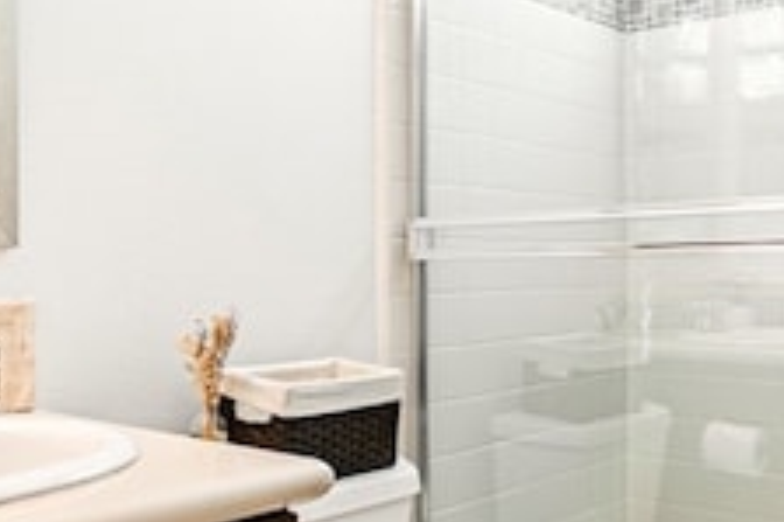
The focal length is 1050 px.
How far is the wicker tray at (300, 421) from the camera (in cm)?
151.4
